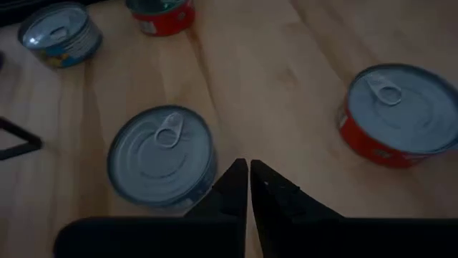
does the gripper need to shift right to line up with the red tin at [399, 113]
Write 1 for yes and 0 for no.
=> 1
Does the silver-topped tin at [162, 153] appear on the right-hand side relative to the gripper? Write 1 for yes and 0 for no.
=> 0
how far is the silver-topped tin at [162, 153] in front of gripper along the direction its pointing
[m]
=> ~0.066 meters
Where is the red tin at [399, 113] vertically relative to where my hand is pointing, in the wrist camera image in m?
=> up 0.007 meters
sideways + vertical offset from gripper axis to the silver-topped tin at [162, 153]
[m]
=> left 0.063 meters, then down 0.022 meters
